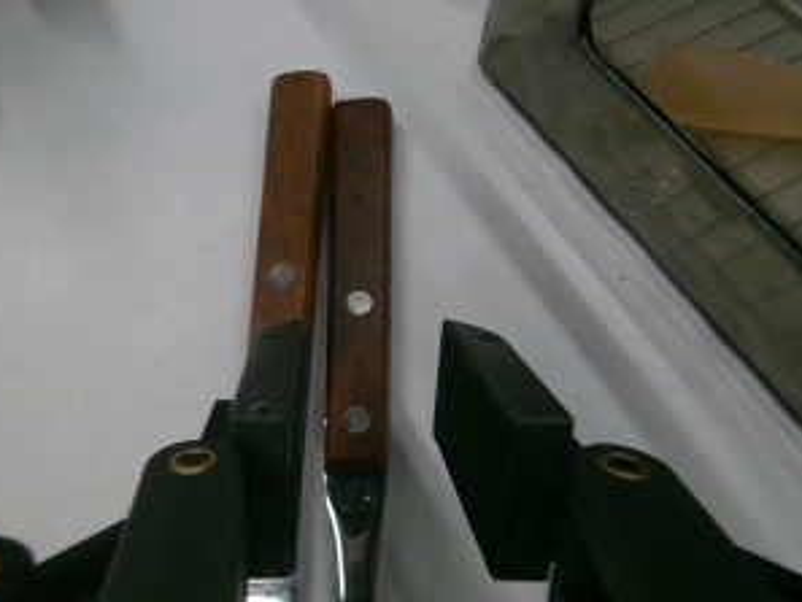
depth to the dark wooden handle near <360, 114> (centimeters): 15.2
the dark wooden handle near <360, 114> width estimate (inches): 0.5
